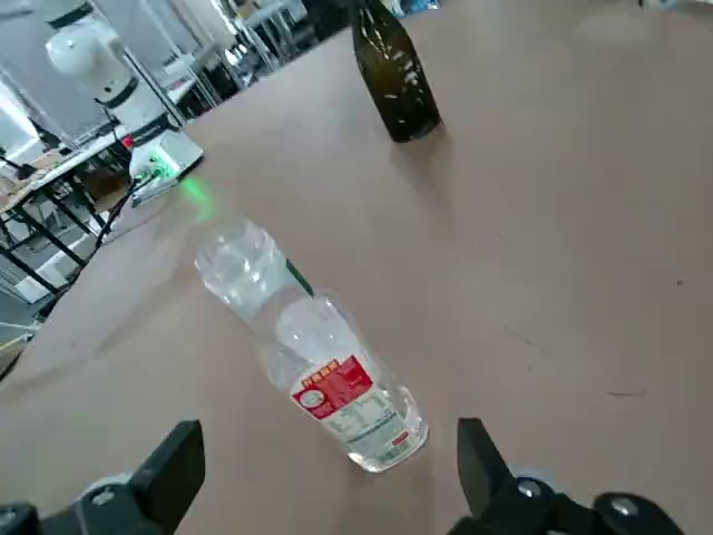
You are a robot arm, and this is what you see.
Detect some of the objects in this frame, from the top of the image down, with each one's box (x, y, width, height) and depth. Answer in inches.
- dark green glass bottle: [350, 0, 91, 143], 23.9 in
- clear plastic bottle: [196, 220, 232, 253], 9.4 in

